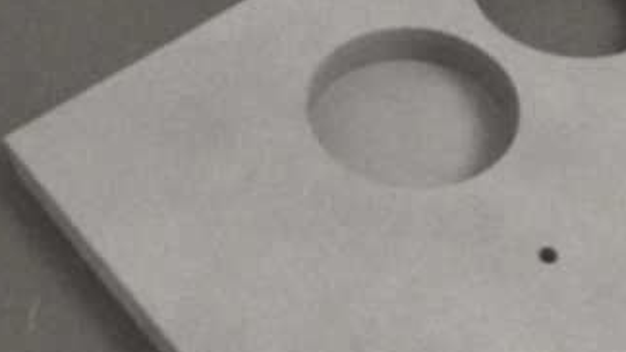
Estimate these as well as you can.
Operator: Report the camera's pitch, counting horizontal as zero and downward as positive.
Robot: 53°
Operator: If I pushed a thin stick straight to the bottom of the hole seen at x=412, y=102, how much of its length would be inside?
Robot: 1.3 cm
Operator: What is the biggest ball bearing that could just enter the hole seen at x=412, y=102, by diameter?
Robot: 5.2 cm
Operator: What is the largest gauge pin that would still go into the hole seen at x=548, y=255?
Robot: 0.4 cm
